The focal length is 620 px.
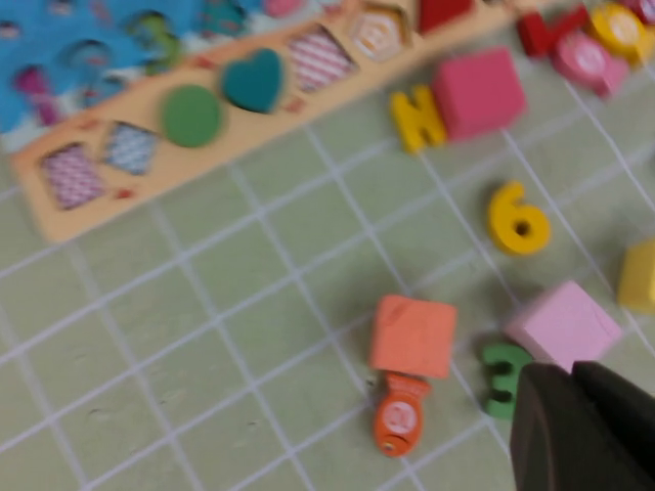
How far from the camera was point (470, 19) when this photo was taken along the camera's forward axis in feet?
1.257

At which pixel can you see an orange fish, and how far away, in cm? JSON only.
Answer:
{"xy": [400, 425], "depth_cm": 31.7}

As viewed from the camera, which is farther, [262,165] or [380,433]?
[262,165]

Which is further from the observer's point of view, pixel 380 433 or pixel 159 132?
pixel 159 132

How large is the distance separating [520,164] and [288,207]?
0.138 m

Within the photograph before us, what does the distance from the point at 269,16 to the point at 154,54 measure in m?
0.073

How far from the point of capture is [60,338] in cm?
33.4

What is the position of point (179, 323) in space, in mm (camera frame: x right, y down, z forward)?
(-81, 39, 338)

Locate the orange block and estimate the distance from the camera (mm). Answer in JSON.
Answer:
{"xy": [415, 336], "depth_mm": 303}

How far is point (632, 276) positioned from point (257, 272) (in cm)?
20.6

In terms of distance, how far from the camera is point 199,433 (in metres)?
0.326

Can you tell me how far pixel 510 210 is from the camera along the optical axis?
350 mm

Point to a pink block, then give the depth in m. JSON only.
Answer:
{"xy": [564, 323], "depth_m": 0.313}

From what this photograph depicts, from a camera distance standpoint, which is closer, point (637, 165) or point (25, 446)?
point (25, 446)

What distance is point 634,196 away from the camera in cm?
36.4

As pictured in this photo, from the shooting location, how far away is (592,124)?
37.4 centimetres

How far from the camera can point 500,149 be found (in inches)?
14.50

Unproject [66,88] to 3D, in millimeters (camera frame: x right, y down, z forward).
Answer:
(-153, -95, 365)

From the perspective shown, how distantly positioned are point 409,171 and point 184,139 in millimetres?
130

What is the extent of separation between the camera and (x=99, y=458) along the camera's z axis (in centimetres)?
32.2
